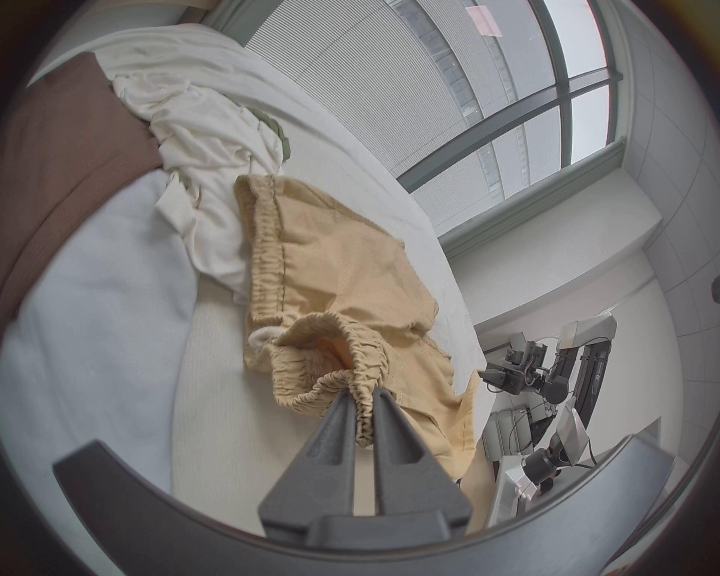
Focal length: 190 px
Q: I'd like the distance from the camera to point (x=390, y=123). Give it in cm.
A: 96.4
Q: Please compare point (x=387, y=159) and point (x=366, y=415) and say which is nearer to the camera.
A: point (x=366, y=415)
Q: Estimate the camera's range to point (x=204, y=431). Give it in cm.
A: 8.7
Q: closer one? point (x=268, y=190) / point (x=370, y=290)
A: point (x=268, y=190)
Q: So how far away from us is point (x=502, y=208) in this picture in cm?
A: 141.0
